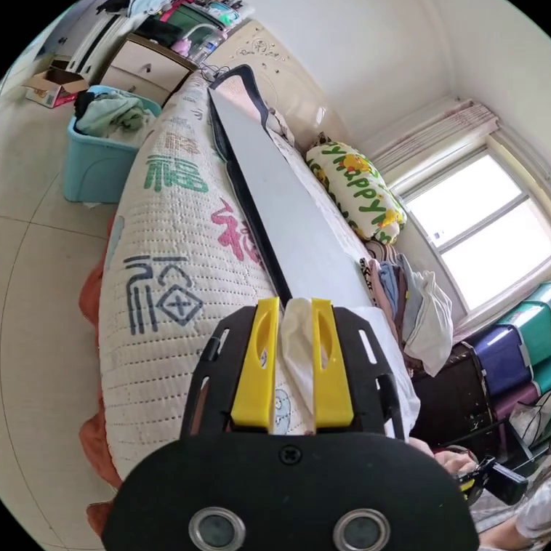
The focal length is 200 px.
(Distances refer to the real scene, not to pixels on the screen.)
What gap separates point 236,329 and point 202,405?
0.129 ft

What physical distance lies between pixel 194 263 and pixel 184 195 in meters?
0.113

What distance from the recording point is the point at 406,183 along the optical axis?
75.63 inches

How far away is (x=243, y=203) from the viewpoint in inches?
13.37

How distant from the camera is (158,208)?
211mm

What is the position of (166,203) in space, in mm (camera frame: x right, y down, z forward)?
(-132, -88, 221)

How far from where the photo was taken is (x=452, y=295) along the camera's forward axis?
1448mm

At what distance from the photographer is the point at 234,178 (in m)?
0.372

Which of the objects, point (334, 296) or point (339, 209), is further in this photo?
point (339, 209)

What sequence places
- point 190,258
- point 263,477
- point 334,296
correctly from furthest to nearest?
point 334,296 > point 190,258 > point 263,477

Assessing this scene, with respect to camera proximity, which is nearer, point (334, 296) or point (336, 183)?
point (334, 296)

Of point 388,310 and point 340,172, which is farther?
point 340,172

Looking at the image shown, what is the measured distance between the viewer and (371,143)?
2122 mm

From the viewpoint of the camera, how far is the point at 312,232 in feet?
1.678

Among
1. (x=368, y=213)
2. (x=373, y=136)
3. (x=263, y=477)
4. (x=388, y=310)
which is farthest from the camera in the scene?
(x=373, y=136)

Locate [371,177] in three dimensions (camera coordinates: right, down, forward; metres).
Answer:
(0.822, -0.888, 1.564)

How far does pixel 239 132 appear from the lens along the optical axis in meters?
0.597

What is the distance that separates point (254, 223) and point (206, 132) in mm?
340

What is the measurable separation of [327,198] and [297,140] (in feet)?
3.351

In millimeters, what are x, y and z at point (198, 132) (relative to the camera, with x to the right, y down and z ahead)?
(-192, -345, 412)

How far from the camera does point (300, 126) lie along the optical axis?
1841 mm

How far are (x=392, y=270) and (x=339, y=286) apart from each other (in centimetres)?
47.9

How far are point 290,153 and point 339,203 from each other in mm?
596
